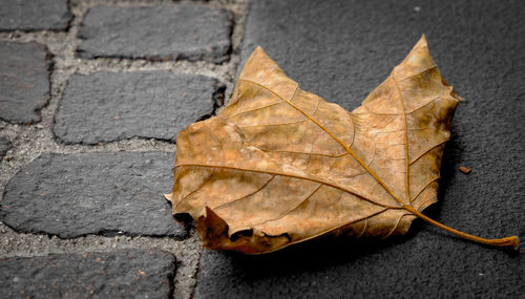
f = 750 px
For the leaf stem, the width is 0.3 centimeters.
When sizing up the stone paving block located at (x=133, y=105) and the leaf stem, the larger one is the stone paving block.
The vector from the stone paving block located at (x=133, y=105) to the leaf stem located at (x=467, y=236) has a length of 22.7 centimeters.
